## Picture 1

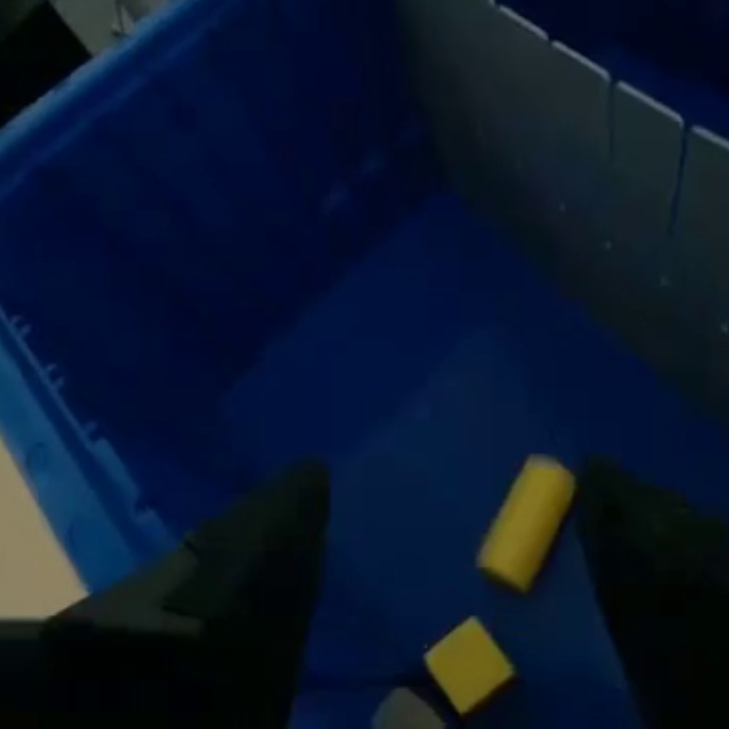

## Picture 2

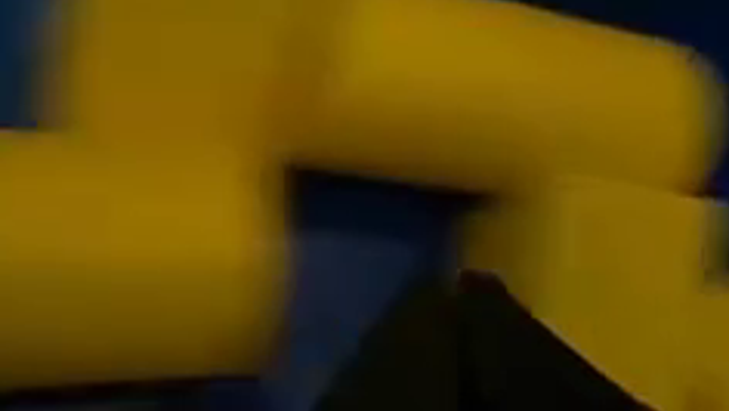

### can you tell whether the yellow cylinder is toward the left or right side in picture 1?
Right.

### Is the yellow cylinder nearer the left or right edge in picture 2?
Right.

